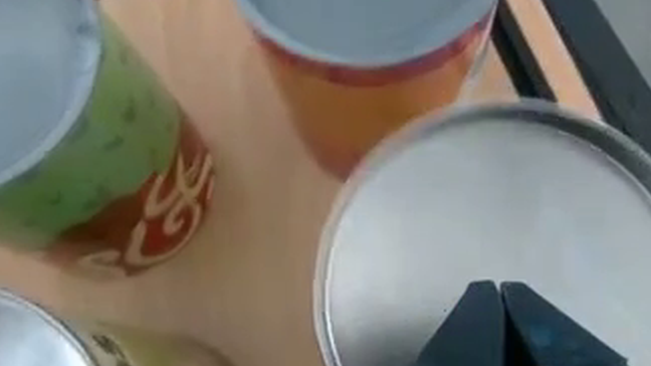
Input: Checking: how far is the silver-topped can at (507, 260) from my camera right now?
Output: 11.7 centimeters
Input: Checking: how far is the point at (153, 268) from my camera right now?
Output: 22.5 centimeters
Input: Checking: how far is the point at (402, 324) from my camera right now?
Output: 11.4 centimeters
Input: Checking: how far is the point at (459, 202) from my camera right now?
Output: 12.1 centimeters
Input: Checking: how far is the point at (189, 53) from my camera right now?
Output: 25.0 centimeters
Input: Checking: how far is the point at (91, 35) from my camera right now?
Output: 14.9 centimeters
